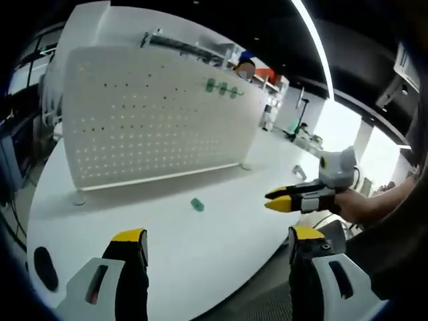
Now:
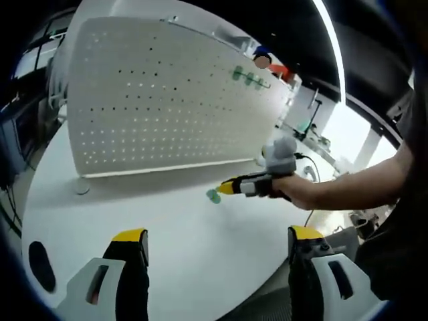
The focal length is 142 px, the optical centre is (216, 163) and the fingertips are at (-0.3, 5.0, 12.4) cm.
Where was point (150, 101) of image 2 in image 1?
[135, 120]
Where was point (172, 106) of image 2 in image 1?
[157, 122]
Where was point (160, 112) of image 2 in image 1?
[147, 128]
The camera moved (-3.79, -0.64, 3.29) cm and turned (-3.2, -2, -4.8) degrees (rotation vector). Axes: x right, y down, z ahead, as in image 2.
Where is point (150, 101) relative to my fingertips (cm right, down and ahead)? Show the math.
Same point in image 1: (135, 120)
Lens distortion: too large to triangulate
Depth ≈ 26.0 cm
Right of the camera ≈ -14.2 cm
Down from the camera ≈ -13.1 cm
From the fingertips = (right, down, depth) - fingertips = (-14.2, -13.1, 26.0) - (-0.3, 5.0, 12.4) = (-13.9, -18.1, 13.6) cm
Between the fingers? no
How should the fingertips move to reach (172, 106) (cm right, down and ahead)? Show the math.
Same point in image 1: (157, 122)
Lens distortion: small
With the camera's turn undone = (157, 122) rotated by (3.2, 2, 4.8) degrees = (166, 109)
Parallax in x = 166 - 172 = -6 px, too small to triangulate
Depth ≈ 29.8 cm
Right of the camera ≈ -10.0 cm
Down from the camera ≈ -13.0 cm
From the fingertips = (right, down, depth) - fingertips = (-10.0, -13.0, 29.8) - (-0.3, 5.0, 12.4) = (-9.7, -18.0, 17.4) cm
Between the fingers? no
